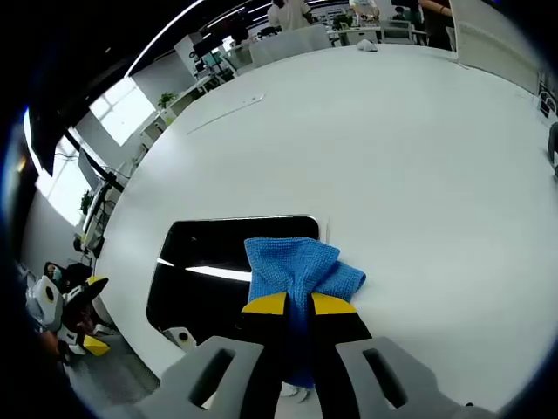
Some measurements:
camera distance the spot at pixel (x=206, y=98) minus the spot at pixel (x=263, y=204) - 57 cm.
the spot at pixel (x=216, y=104) depth value - 56 cm.
the spot at pixel (x=222, y=151) depth (from camera) - 30 cm.
est. distance the spot at pixel (x=375, y=74) to the spot at pixel (x=222, y=151) - 39 cm.
the spot at pixel (x=375, y=74) camera distance - 30 cm.
the spot at pixel (x=389, y=127) z-depth - 20 cm.
